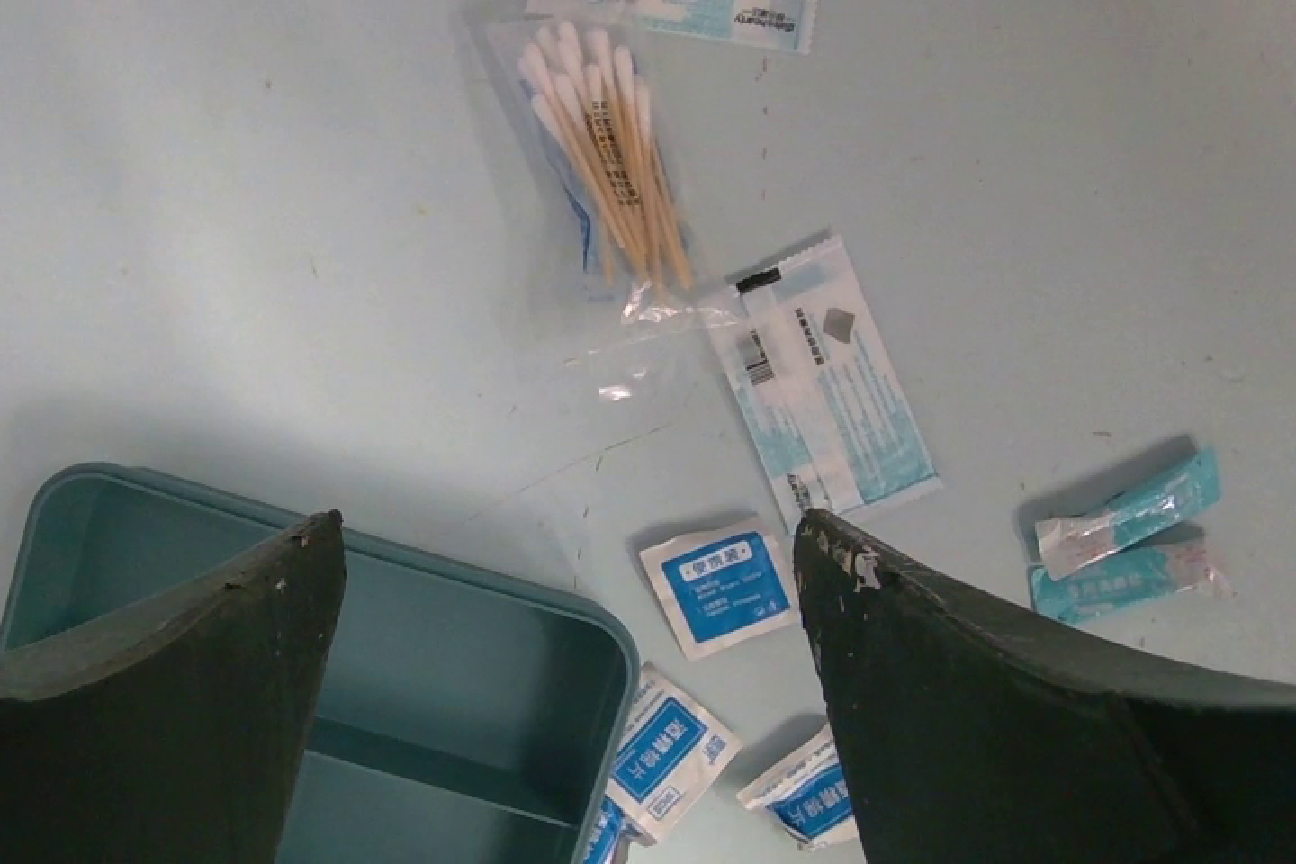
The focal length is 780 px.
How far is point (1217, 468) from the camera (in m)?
0.30
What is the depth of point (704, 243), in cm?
28.5
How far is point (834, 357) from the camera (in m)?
0.29
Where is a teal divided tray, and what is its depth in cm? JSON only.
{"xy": [481, 674], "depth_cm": 29.3}
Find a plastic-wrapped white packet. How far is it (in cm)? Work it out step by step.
Location: (677, 751)
Edges: (613, 802), (696, 703)
Size in the image = √((696 − 613)² + (802 − 703)²) = 129 px
True size ≈ 5.0 cm
Depth = focal length × true size ÷ size in the image = 780 × 5.0 ÷ 129 = 30.2 cm
